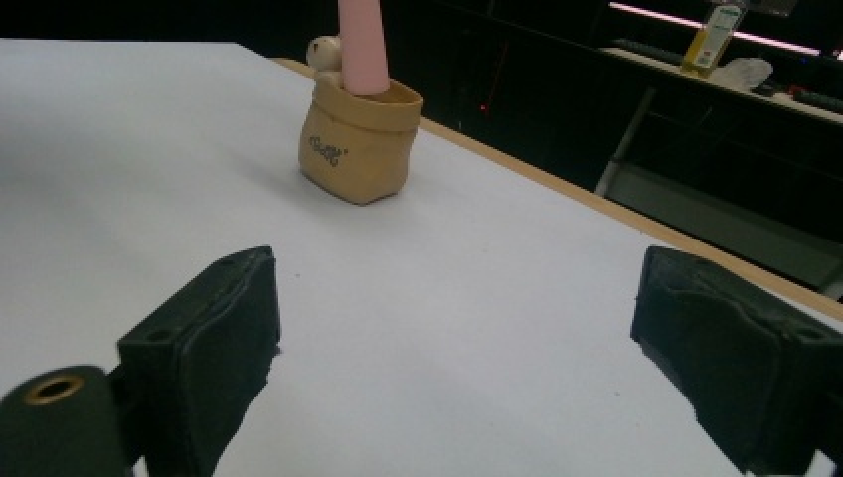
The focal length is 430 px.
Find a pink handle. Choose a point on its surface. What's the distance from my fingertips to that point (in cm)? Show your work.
Where the fingertips would meet: at (454, 263), depth ≈ 11.2 cm
Pink handle: at (360, 28), depth ≈ 27.2 cm
Forward = object depth − fingertip depth = 27.2 − 11.2 = 16.0 cm
Right of the fingertips ≈ -4.7 cm
Down from the fingertips ≈ -13.9 cm
Straight-line distance = √(forward² + right² + down²) = √(16.0² + (-4.7)² + (-13.9)²) = 21.7 cm
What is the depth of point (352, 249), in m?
0.27
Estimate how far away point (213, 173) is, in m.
0.31
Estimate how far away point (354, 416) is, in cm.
17.4
